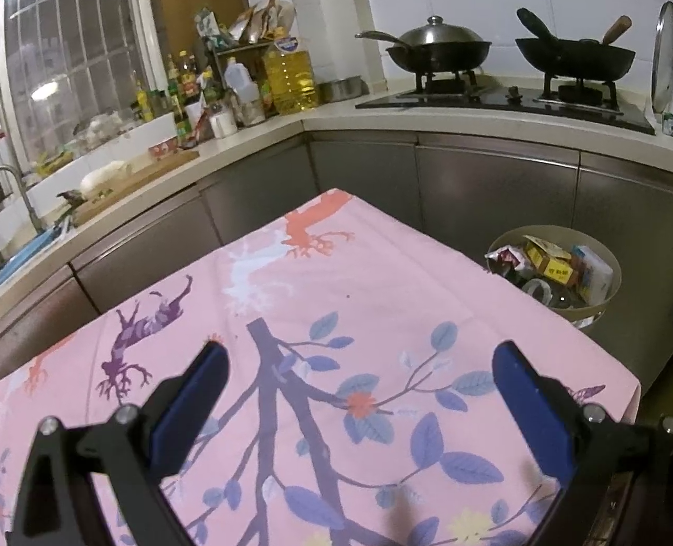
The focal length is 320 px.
- Where in the image can you see a desk? If it isn't there, say "null".
- [302, 284]
- Estimate how far the spot at pixel [201, 119] lies from the spot at pixel [524, 131] in the physical scene. Reply in plain English.
- Just about 1.036 meters.
- is the spot at pixel [487, 369] further away than 0.6 meters from cam
- No.
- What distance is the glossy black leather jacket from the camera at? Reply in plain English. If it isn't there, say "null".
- null
- Along the viewing direction, how far away is the bin? Reply in plain English. If it isn't there, say "null".
- Approximately 0.332 meters.
